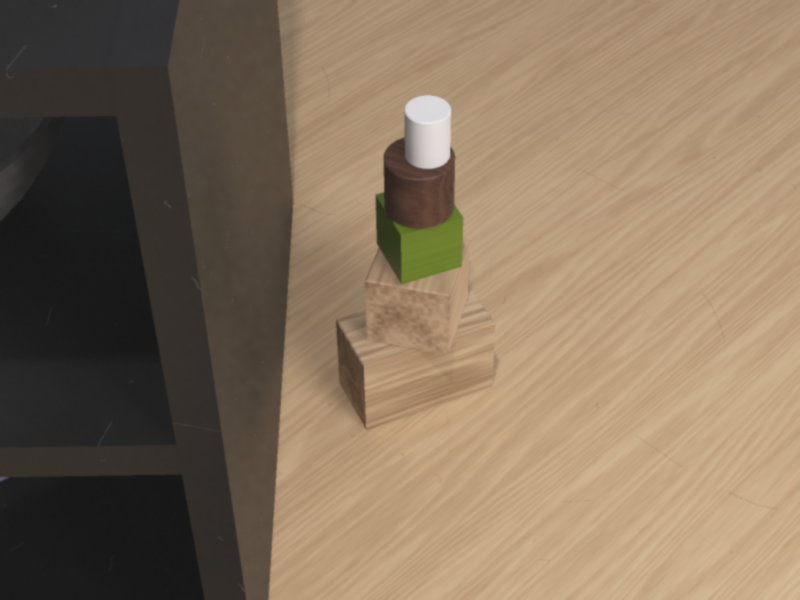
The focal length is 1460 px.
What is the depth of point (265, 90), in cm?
62.0
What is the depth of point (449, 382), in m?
0.67
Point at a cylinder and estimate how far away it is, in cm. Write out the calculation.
Pixel: (427, 132)
Endpoints: (427, 96), (427, 168)
Apparent size = 168 - 96 = 72 px
True size ≈ 2.8 cm
Depth = focal length * true size / apparent size = 1460 * 2.8 / 72 = 56.8 cm
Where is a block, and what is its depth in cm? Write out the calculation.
Pixel: (412, 372)
Endpoints: (339, 378), (494, 326)
Apparent size = sqrt((494 - 339)^2 + (378 - 326)^2) = 163 px
True size ≈ 7.7 cm
Depth = focal length * true size / apparent size = 1460 * 7.7 / 163 = 69.0 cm
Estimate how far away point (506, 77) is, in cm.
85.6
